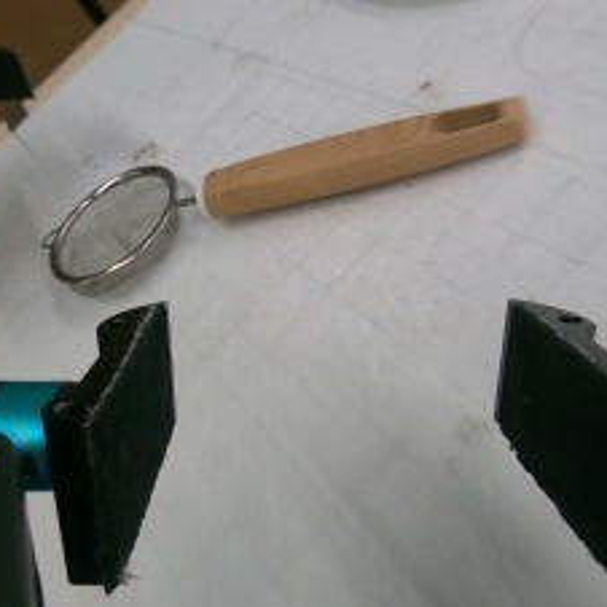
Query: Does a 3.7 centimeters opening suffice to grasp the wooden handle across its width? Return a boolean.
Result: True
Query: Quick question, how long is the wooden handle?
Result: About 11.8 centimeters.
